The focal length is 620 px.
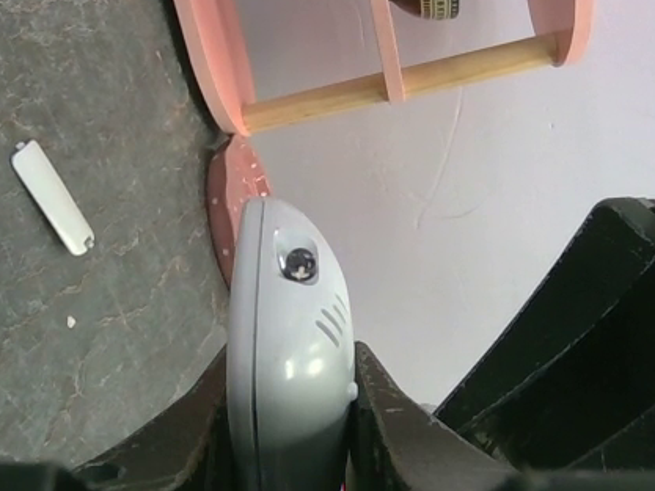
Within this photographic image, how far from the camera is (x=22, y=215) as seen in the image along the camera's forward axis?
0.292 metres

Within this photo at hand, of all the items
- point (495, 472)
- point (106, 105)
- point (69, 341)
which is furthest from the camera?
point (106, 105)

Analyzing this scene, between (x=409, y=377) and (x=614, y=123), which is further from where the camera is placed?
(x=409, y=377)

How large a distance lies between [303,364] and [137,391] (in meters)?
0.311

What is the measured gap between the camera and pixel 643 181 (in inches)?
30.05

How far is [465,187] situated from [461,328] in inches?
7.44

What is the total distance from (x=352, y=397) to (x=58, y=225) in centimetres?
25.2

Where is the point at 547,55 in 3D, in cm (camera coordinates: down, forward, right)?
(-18.1, 60.4, 21.0)

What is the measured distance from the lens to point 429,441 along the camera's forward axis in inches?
3.45

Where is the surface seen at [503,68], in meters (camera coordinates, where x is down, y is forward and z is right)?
(-0.172, 0.614, 0.171)

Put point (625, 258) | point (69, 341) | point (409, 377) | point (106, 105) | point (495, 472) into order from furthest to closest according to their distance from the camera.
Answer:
point (409, 377) → point (106, 105) → point (69, 341) → point (625, 258) → point (495, 472)

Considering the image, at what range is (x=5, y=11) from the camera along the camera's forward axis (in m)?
0.313

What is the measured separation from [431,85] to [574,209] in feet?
0.918

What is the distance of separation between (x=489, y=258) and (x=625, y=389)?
0.669 metres

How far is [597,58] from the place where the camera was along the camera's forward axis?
0.739m

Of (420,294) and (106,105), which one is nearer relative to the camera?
(106,105)

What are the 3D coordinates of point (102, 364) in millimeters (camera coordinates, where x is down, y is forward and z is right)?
(66, 335, -125)

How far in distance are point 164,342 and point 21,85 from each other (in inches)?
7.43

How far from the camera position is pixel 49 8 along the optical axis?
357mm

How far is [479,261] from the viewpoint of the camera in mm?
805

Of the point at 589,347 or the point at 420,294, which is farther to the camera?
the point at 420,294

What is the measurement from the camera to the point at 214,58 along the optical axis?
0.589 meters

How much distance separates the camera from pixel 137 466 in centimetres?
7.6
